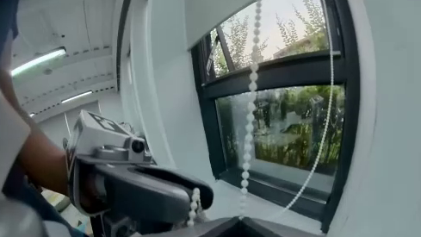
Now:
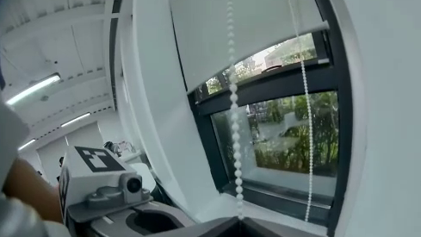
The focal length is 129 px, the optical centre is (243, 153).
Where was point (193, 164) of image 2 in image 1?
[192, 147]
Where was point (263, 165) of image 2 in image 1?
[262, 158]
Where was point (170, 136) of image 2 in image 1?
[172, 116]
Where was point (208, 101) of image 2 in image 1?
[215, 84]
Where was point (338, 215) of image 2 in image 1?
[334, 210]
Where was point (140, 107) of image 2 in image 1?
[144, 87]
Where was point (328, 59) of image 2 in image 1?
[340, 51]
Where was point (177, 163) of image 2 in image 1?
[177, 144]
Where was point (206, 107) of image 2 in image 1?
[211, 90]
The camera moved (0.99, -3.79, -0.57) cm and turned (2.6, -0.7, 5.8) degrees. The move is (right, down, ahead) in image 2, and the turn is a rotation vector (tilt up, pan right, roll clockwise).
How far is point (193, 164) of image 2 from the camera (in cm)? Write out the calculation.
Match in image 1: (192, 147)
Lens distortion: small
Corrected for the turn = (192, 147) rotated by (-2.6, 0.7, -5.8) degrees = (194, 158)
Shift in y = 158 - 164 = -6 px, too small to triangulate
Depth by eye: about 77.0 cm
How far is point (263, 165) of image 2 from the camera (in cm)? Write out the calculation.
Match in image 1: (262, 158)
Lens distortion: small
Corrected for the turn = (262, 158) rotated by (-2.6, 0.7, -5.8) degrees = (264, 162)
Shift in y = 162 - 165 = -3 px, too small to triangulate
Depth by eye: about 87.9 cm
